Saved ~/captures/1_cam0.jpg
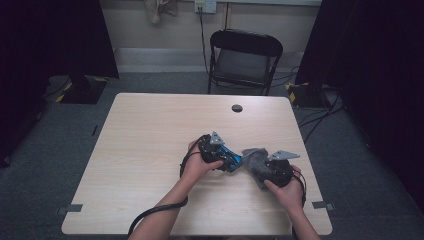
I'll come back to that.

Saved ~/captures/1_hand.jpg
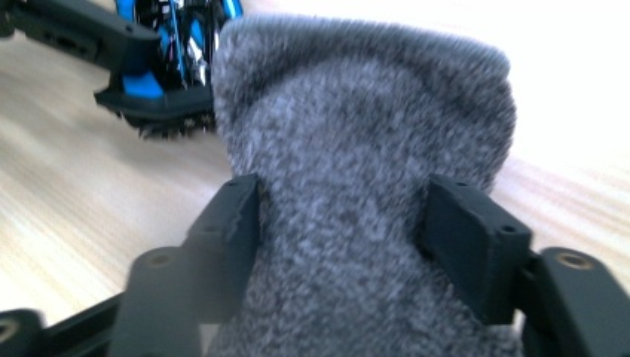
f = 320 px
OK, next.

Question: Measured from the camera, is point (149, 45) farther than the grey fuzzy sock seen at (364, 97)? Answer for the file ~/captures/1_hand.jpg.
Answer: yes

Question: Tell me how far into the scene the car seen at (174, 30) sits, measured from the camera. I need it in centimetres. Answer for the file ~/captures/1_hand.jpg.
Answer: 14.0 cm

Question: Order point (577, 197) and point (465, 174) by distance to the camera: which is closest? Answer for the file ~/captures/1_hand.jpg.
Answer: point (465, 174)

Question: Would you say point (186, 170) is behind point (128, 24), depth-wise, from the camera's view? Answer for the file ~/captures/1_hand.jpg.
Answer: yes

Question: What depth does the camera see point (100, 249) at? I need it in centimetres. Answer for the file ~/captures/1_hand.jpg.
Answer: 12.7 cm

